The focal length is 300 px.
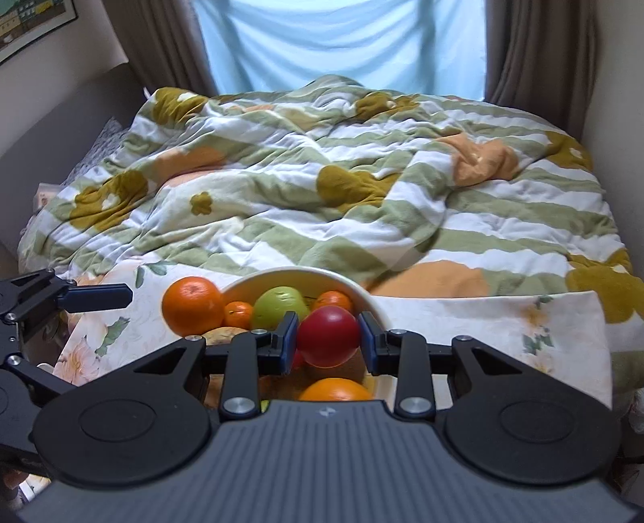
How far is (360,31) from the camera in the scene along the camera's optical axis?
40.03 inches

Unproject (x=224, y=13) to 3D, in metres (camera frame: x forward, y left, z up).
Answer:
(1.029, 0.473, 1.093)

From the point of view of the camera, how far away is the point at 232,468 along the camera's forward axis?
38mm

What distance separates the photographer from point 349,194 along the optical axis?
0.611 meters

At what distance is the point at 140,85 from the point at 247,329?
5.289 feet

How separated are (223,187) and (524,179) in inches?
28.86

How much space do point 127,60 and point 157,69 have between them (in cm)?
25.3

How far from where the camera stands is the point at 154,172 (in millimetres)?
793

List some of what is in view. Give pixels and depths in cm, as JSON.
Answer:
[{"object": "red fruit", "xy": [328, 336], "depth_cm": 12.3}]

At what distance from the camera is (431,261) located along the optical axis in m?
0.494

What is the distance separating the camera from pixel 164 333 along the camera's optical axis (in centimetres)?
28.9

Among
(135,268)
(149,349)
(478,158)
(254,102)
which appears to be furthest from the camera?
(254,102)

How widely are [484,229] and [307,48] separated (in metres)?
1.100

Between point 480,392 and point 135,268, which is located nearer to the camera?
point 480,392

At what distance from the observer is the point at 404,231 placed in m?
0.497

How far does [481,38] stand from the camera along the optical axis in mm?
886

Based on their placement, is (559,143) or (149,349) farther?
(559,143)

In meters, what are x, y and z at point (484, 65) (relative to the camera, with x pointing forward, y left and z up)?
(0.980, -0.678, 0.778)
